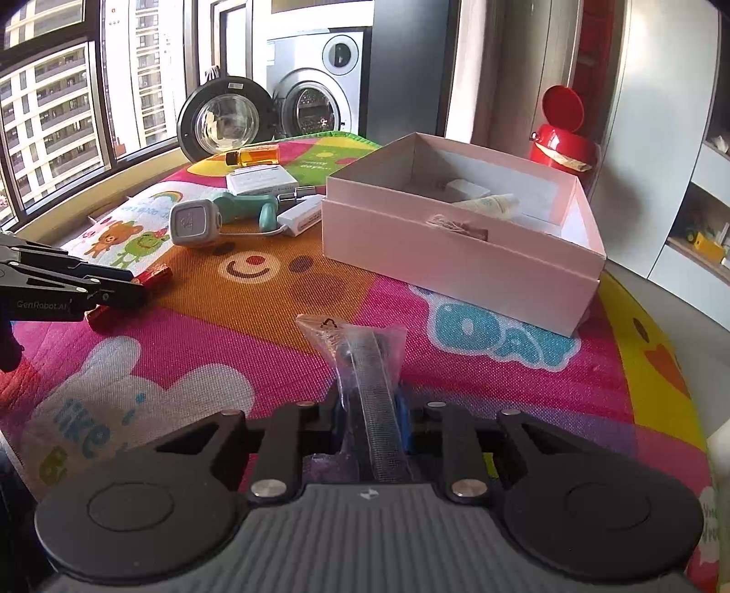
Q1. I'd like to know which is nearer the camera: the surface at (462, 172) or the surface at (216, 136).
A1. the surface at (462, 172)

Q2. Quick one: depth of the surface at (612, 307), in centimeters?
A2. 25.0 centimetres

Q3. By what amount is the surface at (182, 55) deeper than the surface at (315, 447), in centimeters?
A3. 146.3 centimetres

